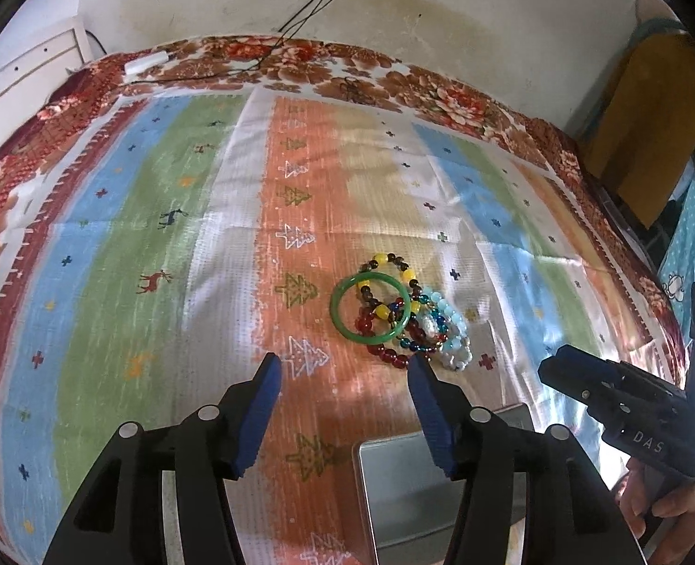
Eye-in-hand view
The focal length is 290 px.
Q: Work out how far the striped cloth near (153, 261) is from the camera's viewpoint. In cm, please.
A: 23.6 cm
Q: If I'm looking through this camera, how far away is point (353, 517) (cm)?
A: 16.2 cm
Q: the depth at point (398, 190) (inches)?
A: 15.9 in
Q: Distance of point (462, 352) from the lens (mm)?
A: 270 mm
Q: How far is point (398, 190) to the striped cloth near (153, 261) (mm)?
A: 335 mm
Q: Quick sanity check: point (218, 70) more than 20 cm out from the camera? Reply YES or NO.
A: YES
